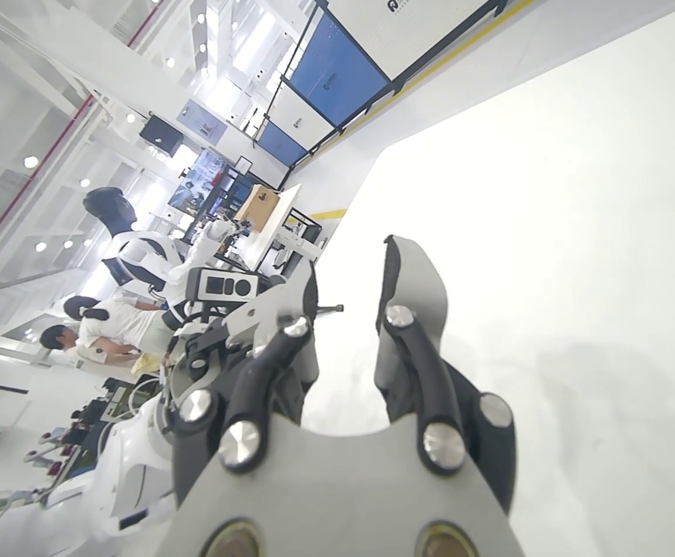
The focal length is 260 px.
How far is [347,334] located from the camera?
444mm

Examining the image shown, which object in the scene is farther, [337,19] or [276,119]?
[276,119]

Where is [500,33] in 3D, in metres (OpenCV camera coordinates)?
(1.177, -1.762, 1.621)

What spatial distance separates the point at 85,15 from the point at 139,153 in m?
1.759

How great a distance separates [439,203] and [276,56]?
18.835 feet

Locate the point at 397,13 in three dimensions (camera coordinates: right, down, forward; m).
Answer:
(0.540, -2.358, 2.089)

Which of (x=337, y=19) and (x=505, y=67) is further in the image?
(x=337, y=19)

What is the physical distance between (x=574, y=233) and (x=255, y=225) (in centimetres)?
207.6

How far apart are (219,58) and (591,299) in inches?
243.96

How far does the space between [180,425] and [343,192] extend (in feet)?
9.557

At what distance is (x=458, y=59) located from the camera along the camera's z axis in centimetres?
195.4

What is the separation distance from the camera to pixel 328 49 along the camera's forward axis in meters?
2.706

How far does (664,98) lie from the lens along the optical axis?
186 millimetres

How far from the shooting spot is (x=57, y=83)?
3.544m

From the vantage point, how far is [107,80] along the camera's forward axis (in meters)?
3.341

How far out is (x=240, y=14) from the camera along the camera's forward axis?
4.188 m

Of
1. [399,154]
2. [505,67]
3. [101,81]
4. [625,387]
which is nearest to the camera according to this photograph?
[625,387]

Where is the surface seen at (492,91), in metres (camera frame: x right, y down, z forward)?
(0.989, -1.197, 1.470)

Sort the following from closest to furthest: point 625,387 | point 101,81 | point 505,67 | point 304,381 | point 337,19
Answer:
point 304,381 → point 625,387 → point 505,67 → point 337,19 → point 101,81

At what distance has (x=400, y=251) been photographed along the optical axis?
106 mm

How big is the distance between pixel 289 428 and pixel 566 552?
21.3 centimetres

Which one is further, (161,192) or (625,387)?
(161,192)

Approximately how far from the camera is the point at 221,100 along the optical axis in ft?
15.521
